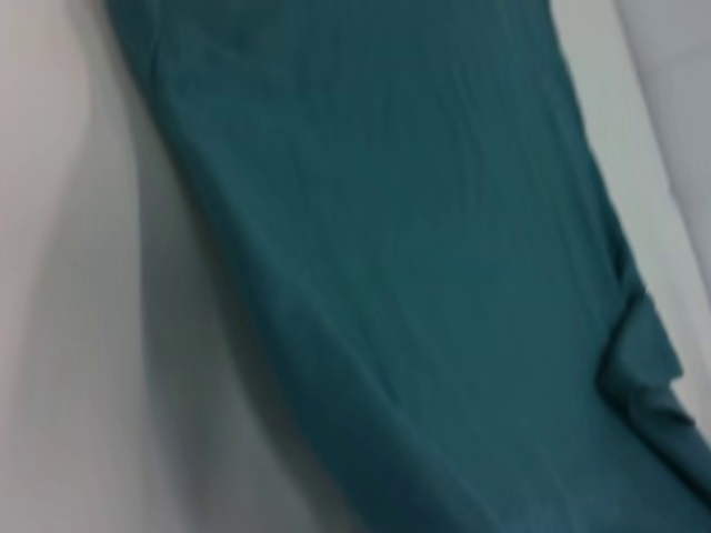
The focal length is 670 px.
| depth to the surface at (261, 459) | 0.229 m. |
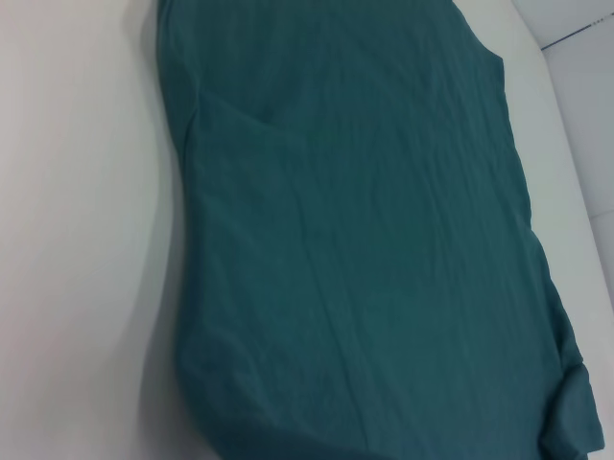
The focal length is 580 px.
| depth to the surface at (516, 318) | 0.514 m. |
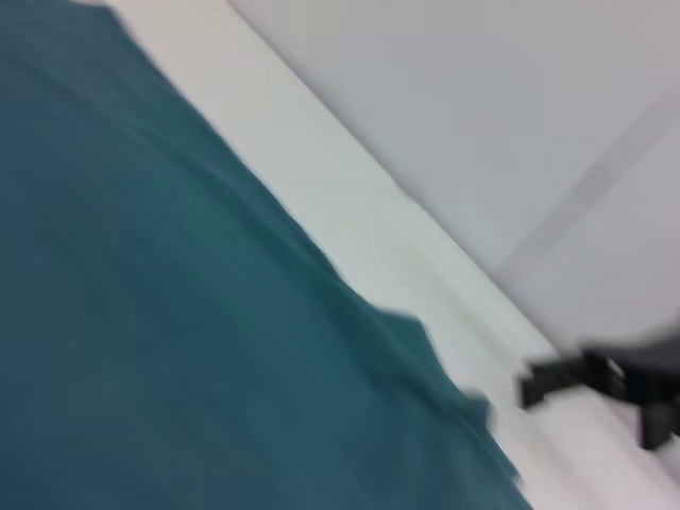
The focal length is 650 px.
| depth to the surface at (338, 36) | 1.001 m. |
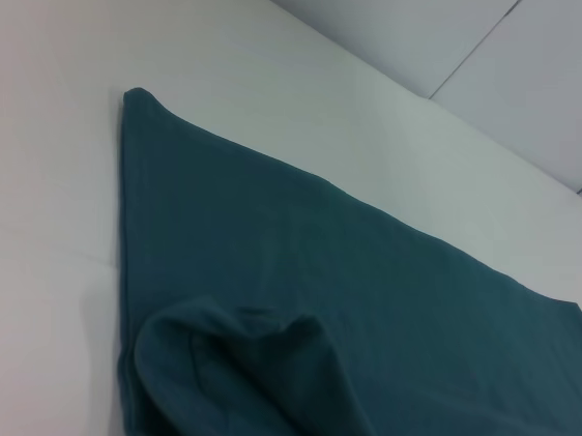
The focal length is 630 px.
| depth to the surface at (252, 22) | 0.706 m. |
